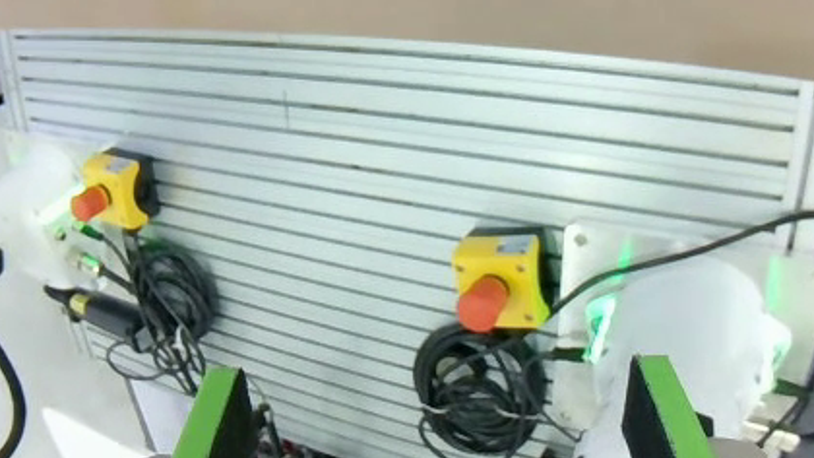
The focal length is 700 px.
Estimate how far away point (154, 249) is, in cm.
85.9
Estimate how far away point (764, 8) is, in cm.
35.6
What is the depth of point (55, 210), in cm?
81.8
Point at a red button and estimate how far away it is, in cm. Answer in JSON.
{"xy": [481, 303], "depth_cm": 57.0}
